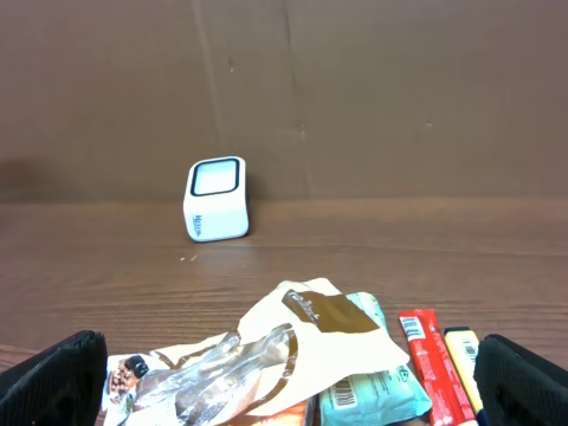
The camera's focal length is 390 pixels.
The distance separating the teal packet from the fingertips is 8 inches.
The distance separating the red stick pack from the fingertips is 10 inches.
